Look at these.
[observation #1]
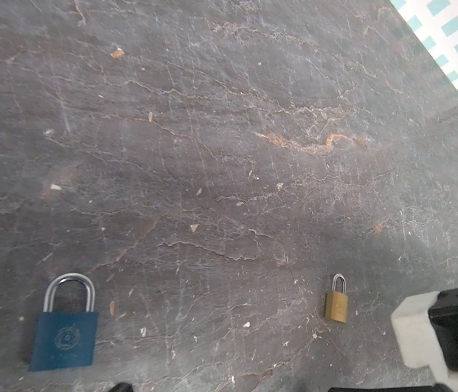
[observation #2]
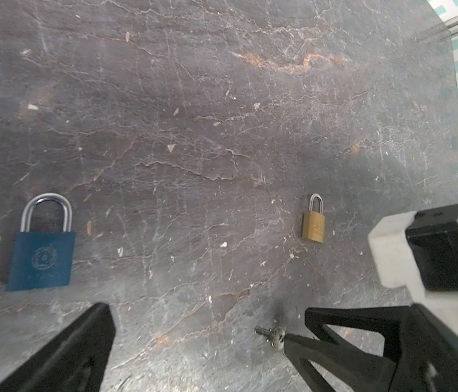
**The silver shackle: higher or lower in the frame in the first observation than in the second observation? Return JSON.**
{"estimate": "lower"}

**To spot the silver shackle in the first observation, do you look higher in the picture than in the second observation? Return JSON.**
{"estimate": "no"}

